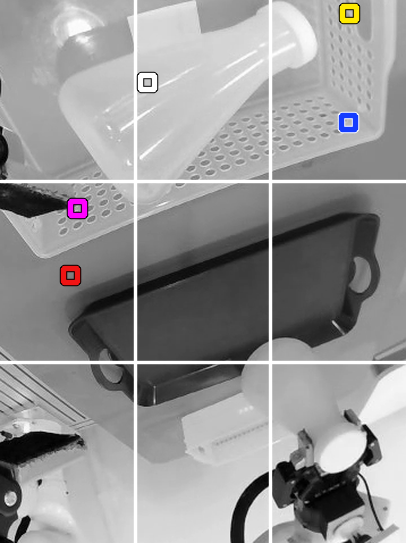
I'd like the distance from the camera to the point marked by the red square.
Approximately 16.6 inches

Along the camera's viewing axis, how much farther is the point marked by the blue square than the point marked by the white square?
Approximately 2.9 inches

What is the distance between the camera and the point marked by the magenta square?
Approximately 12.3 inches

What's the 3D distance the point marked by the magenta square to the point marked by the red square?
Approximately 5.1 inches

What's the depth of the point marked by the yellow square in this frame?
Approximately 9.7 inches

